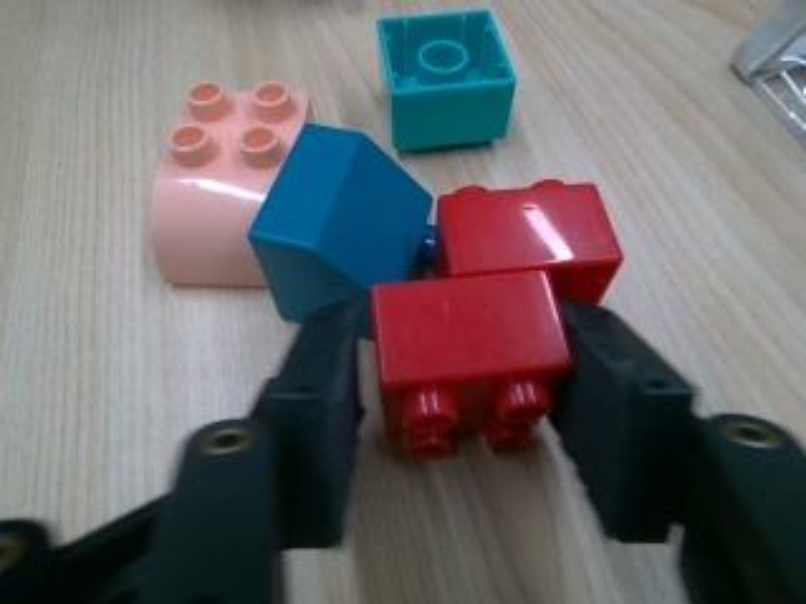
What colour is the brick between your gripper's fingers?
The brick between my fingers is red.

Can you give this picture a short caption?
A robot gripper closes around a toy building brick, with other colourful bricks on a wooden surface.

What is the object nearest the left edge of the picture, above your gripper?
It's a pink toy building brick with a curved side and four studs on top.

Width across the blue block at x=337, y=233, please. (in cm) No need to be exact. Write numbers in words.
Three centimetres

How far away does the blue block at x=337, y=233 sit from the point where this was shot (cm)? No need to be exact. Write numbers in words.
Ten centimetres

